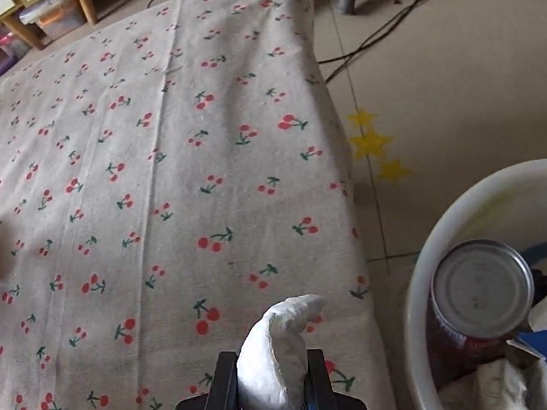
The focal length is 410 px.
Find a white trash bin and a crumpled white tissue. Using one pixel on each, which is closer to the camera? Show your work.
White trash bin: at (458, 210), depth ≈ 19.9 cm
Crumpled white tissue: at (277, 373), depth ≈ 10.0 cm
Depths: 10.0 < 19.9
Closer to the camera: crumpled white tissue
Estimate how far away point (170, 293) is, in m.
0.21
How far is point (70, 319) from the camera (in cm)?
21.7
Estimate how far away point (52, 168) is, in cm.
28.2
